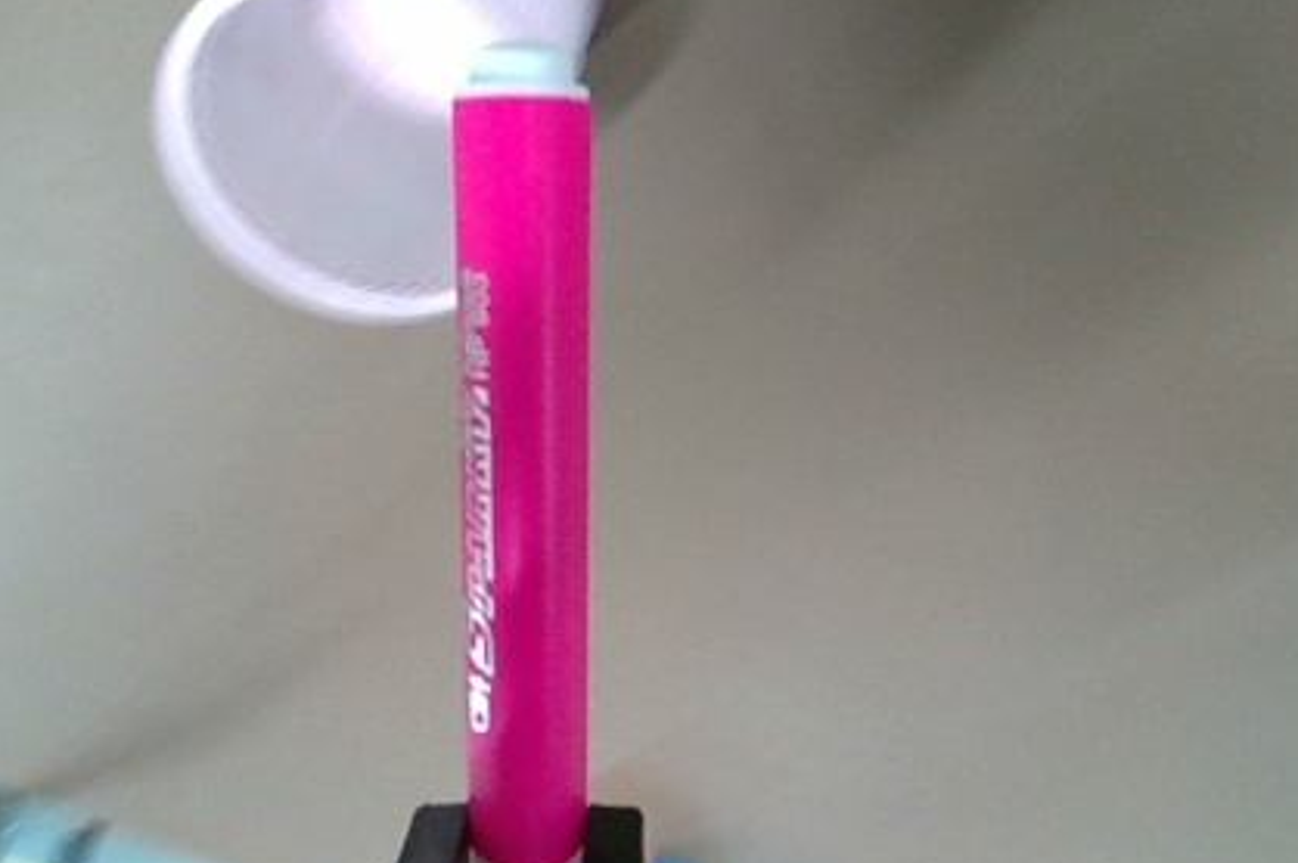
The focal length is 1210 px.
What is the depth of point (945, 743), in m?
0.558
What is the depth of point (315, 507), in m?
0.488
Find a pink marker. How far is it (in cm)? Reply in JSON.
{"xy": [523, 107], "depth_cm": 11.4}
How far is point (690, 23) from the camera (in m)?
0.333
